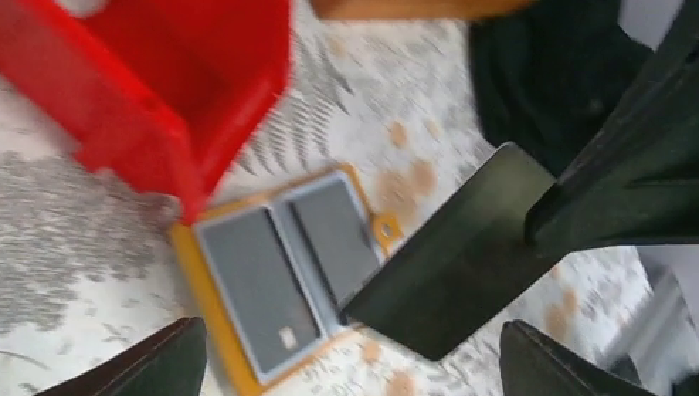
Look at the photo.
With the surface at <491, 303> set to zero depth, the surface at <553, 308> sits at 0.351 metres.
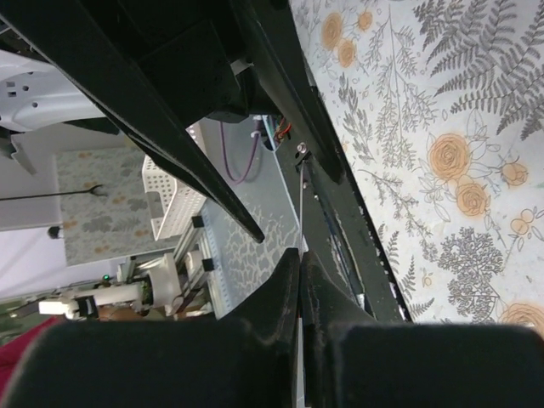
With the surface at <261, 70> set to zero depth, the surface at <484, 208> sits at 0.107 metres.
